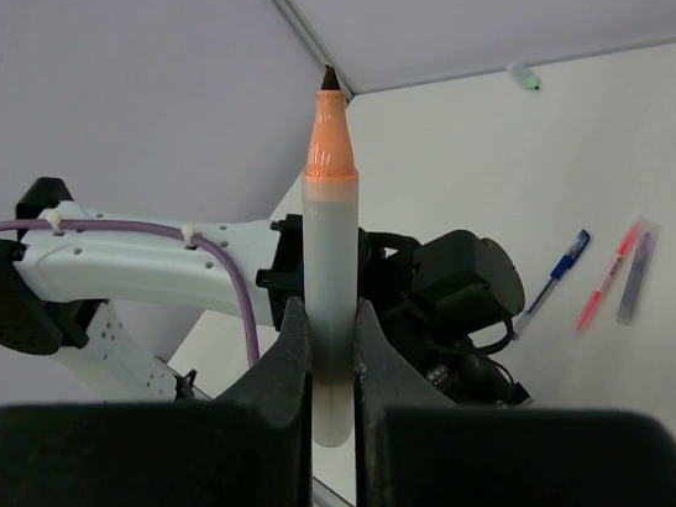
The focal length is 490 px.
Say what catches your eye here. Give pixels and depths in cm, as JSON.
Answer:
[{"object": "white pen", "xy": [326, 229], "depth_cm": 11.8}]

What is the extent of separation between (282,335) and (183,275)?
0.240 m

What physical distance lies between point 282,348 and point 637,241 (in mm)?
511

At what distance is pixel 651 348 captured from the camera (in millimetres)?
433

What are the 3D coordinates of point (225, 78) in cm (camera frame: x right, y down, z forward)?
(-22.3, -34.7, 95.0)

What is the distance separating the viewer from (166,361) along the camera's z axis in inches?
37.71

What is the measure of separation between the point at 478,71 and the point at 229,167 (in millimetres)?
519

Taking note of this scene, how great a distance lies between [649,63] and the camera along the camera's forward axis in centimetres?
63.2

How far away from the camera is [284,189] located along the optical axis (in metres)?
1.080

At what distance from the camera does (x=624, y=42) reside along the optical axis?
2.269 feet

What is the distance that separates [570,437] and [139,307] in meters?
0.962

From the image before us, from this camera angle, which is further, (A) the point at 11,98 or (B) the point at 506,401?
(A) the point at 11,98

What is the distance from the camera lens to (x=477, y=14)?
0.785 metres

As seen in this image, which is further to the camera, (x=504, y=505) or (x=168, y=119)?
(x=168, y=119)

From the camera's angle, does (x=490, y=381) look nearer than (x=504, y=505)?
No

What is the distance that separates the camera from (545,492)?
3.1 centimetres

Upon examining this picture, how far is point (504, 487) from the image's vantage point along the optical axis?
0.103 feet

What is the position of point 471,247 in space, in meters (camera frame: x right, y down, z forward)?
(0.085, -0.004, 0.306)
